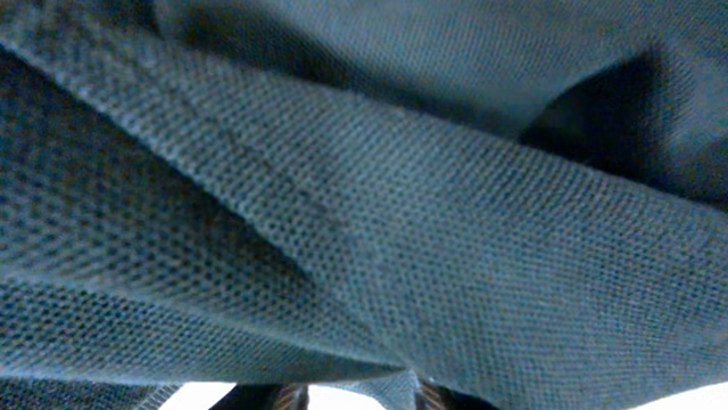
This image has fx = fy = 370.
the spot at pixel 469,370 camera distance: 6.2 centimetres
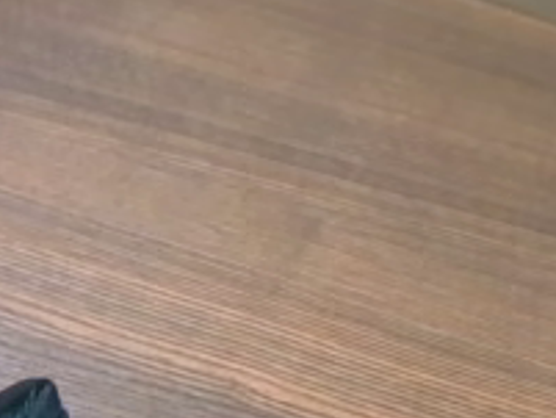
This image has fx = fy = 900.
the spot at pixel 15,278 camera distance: 34.6 centimetres
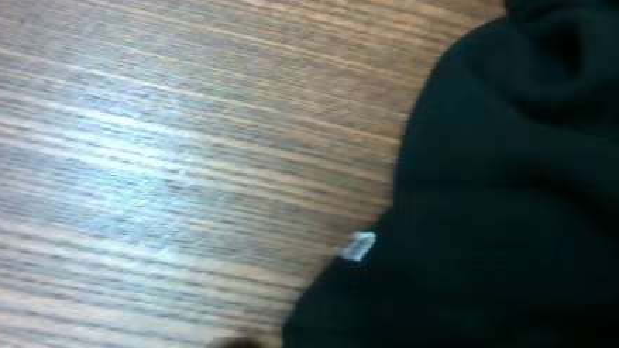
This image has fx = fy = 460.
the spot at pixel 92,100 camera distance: 11.3 centimetres
